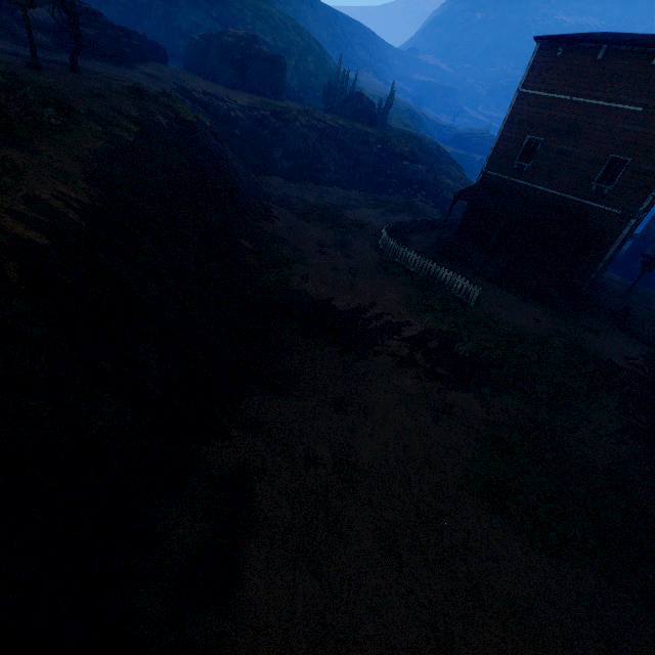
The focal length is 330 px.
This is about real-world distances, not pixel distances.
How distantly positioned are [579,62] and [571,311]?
39.2 ft

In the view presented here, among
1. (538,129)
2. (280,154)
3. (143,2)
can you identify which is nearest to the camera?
(538,129)

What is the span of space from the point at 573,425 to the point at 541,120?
15.3 meters

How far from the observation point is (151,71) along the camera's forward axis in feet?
83.0

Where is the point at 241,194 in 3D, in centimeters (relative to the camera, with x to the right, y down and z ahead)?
(-462, -708, 1750)

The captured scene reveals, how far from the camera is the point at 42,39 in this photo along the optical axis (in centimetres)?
2130

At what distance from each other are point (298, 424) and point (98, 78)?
20257 mm

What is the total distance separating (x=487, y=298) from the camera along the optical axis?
17.4 meters

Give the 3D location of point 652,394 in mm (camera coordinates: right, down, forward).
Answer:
(14433, 2978, 14547)

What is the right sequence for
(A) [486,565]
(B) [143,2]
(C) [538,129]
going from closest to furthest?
(A) [486,565]
(C) [538,129]
(B) [143,2]

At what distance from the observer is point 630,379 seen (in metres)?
14.6

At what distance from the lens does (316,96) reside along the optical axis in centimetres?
5516

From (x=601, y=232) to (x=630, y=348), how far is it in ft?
19.4

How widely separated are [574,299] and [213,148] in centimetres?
2154

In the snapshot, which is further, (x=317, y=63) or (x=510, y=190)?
(x=317, y=63)

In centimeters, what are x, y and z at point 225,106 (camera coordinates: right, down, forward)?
(-890, -1927, 2861)

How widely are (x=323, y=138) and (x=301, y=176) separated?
564cm

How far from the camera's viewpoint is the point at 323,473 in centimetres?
941

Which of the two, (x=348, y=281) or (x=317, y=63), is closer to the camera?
(x=348, y=281)

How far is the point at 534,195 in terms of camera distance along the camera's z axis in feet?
59.7

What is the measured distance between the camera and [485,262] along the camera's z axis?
1912cm

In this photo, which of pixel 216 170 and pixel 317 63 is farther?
pixel 317 63

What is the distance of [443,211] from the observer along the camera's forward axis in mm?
34188
